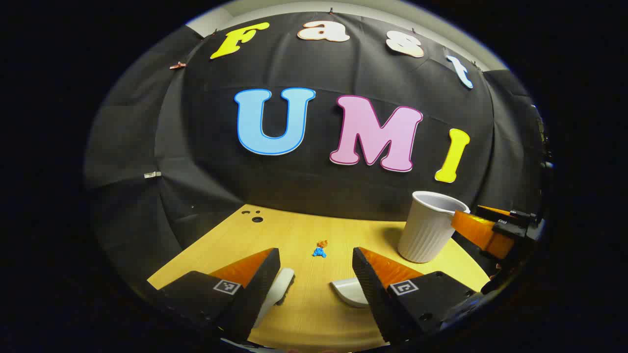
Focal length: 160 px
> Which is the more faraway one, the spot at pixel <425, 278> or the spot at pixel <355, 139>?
The spot at pixel <355, 139>
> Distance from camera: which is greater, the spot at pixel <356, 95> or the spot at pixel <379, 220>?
The spot at pixel <379, 220>
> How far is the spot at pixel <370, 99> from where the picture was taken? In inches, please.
18.3 inches
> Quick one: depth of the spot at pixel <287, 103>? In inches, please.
19.5 inches
